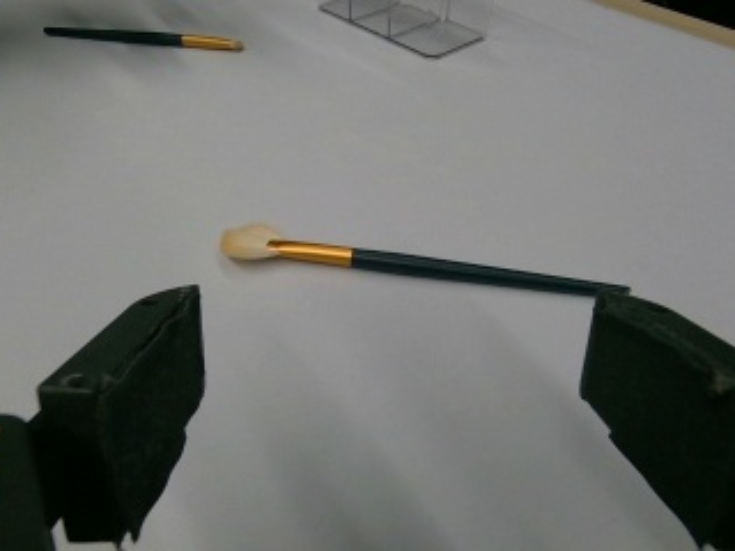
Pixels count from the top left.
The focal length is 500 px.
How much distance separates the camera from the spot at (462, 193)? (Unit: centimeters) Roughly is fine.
24 centimeters.

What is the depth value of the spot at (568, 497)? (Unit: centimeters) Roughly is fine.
14 centimeters.

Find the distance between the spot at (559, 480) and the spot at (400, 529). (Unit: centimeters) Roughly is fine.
5 centimeters.

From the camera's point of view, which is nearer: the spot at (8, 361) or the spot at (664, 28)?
The spot at (8, 361).

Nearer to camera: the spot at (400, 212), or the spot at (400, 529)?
The spot at (400, 529).

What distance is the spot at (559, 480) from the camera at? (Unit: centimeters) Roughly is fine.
15 centimeters.

